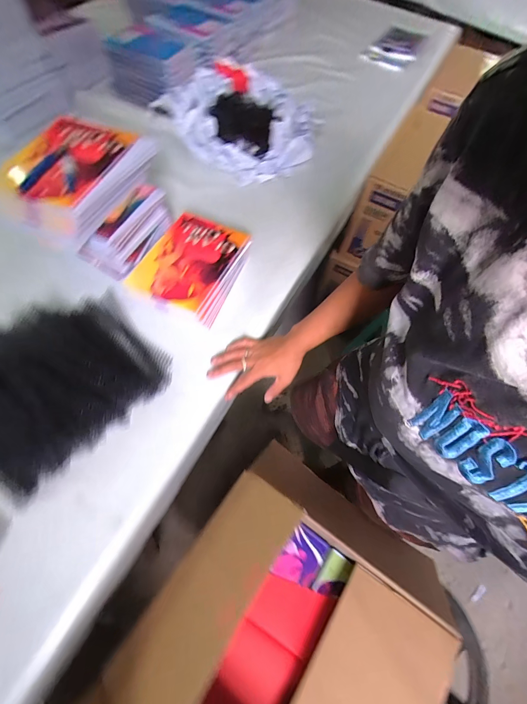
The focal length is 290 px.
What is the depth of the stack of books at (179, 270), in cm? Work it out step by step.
Edges: (209, 220), (167, 303)
Real span ≈ 17.1 cm
Span in the image = sqrt((209 - 167)^2 + (303 - 220)^2) = 93 px
Distance from the camera = focal length * real span / span in the image = 290 * 17.1 / 93 = 53.3 cm
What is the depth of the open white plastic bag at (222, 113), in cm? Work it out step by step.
Edges: (193, 74), (290, 171)
Real span ≈ 33.5 cm
Span in the image = sqrt((290 - 193)^2 + (171 - 74)^2) = 137 px
Distance from the camera = focal length * real span / span in the image = 290 * 33.5 / 137 = 70.9 cm
